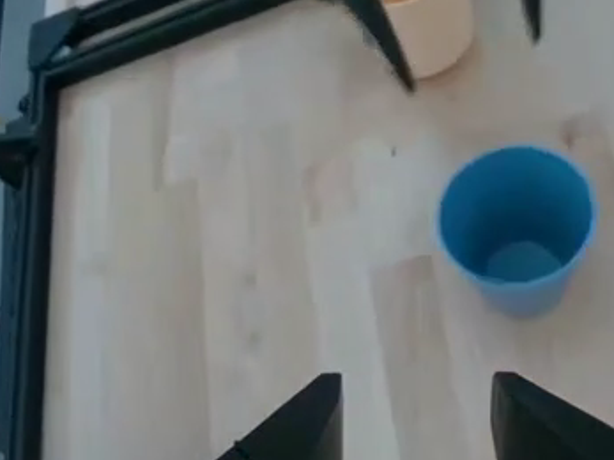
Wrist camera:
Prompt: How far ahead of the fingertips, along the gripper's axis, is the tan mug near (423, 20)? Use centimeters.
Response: Roughly 34.6 centimeters ahead of the tips.

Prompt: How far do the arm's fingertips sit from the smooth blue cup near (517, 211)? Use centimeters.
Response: 27.7 centimeters from the fingertips.

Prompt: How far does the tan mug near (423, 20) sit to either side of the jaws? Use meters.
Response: From here, 0.028 meters right.

